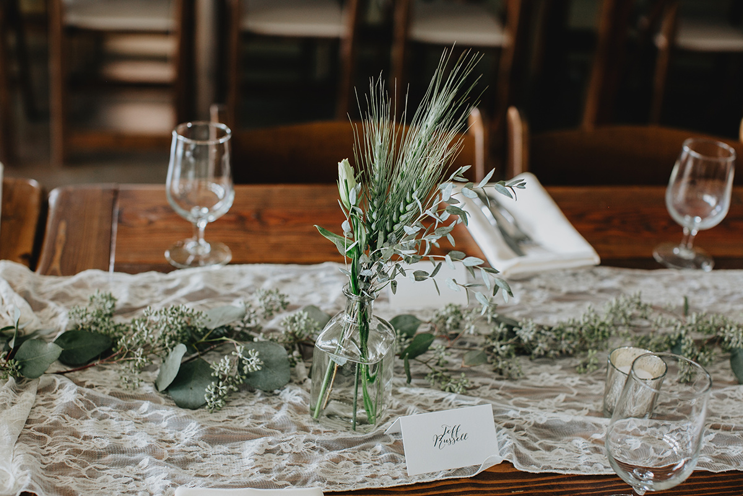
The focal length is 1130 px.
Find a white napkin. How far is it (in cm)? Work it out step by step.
Pixel: (538, 227)
Edges: (465, 208), (599, 258)
Size in the image = sqrt((599 - 465)^2 + (258 - 208)^2) = 143 px
True size ≈ 16.9 cm
Depth = focal length * true size / size in the image = 1130 * 16.9 / 143 = 133.5 cm
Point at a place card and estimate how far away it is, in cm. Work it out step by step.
Pixel: (449, 439)
Edges: (385, 433), (496, 436)
Size in the image = sqrt((496 - 385)^2 + (436 - 433)^2) = 111 px
True size ≈ 9.7 cm
Depth = focal length * true size / size in the image = 1130 * 9.7 / 111 = 98.7 cm
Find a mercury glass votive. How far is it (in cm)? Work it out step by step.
Pixel: (623, 371)
Edges: (603, 401), (651, 351)
Size in the image = sqrt((651 - 603)^2 + (401 - 351)^2) = 69 px
True size ≈ 6.4 cm
Depth = focal length * true size / size in the image = 1130 * 6.4 / 69 = 104.8 cm
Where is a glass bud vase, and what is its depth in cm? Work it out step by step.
Pixel: (353, 367)
Edges: (345, 428), (361, 296)
Size in the image = sqrt((361 - 345)^2 + (428 - 296)^2) = 133 px
True size ≈ 11.5 cm
Depth = focal length * true size / size in the image = 1130 * 11.5 / 133 = 97.7 cm
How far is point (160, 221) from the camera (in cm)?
132.6
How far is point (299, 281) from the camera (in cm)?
123.4
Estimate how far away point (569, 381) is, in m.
1.104
